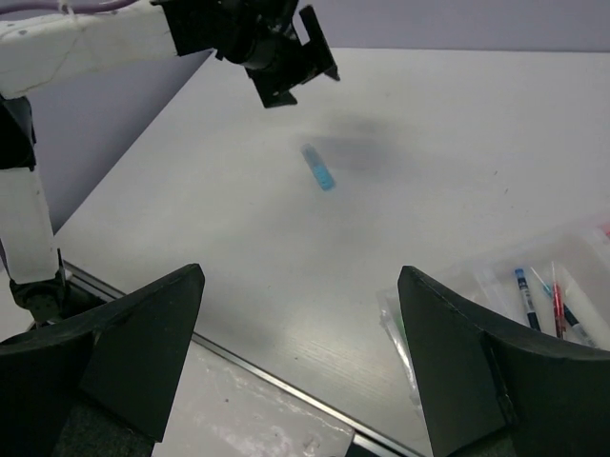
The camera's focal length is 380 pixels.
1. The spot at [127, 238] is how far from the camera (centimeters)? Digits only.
73.2
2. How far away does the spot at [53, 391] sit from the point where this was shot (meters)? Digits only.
0.066
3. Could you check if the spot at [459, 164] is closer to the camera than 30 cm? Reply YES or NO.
NO
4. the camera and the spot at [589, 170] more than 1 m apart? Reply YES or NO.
NO
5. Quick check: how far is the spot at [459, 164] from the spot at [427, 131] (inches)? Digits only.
3.7
